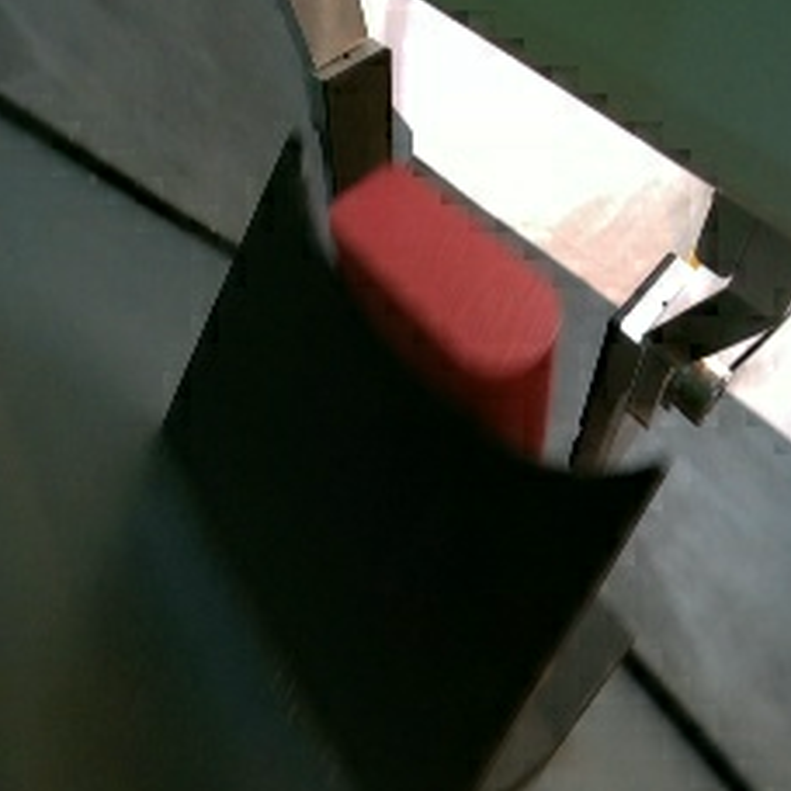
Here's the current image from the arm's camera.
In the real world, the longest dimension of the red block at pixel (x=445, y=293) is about 6 cm.
